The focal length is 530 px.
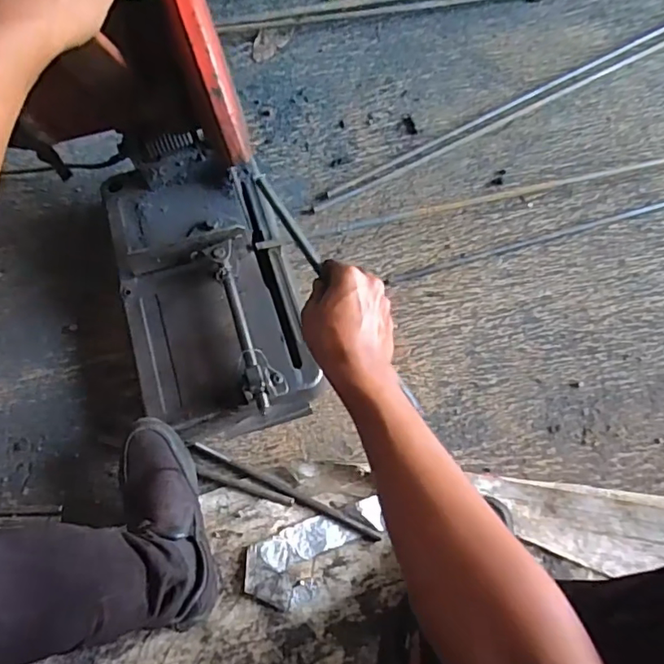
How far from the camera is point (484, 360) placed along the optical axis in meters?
0.822

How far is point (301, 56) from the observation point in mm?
1036

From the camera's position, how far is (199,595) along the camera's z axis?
64.0 cm

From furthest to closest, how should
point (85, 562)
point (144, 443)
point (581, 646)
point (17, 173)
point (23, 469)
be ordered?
1. point (17, 173)
2. point (23, 469)
3. point (144, 443)
4. point (85, 562)
5. point (581, 646)

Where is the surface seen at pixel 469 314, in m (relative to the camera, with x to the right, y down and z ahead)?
(0.219, -0.028, 0.847)

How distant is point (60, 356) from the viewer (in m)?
0.826

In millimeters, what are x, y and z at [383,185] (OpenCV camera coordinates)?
(91, -256, 929)

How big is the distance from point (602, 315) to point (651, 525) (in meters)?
0.314

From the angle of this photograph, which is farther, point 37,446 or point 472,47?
point 472,47

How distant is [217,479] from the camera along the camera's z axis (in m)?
0.751

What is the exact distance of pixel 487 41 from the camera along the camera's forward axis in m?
1.045

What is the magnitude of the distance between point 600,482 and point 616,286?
31.7cm

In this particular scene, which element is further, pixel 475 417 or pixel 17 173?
pixel 17 173

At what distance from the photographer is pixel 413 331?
2.755 feet

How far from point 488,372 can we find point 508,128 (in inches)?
18.15

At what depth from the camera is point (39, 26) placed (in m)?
0.291

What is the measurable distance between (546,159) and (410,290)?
1.171 ft

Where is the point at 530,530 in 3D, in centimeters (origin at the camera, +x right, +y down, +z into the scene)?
(27.3, 27.3, 72.9)

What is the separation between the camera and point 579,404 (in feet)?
2.603

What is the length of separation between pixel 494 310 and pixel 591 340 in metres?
0.154

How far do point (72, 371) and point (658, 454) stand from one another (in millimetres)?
875

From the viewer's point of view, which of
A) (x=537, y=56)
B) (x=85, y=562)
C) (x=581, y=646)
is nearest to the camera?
(x=581, y=646)

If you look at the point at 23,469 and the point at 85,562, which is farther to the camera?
the point at 23,469
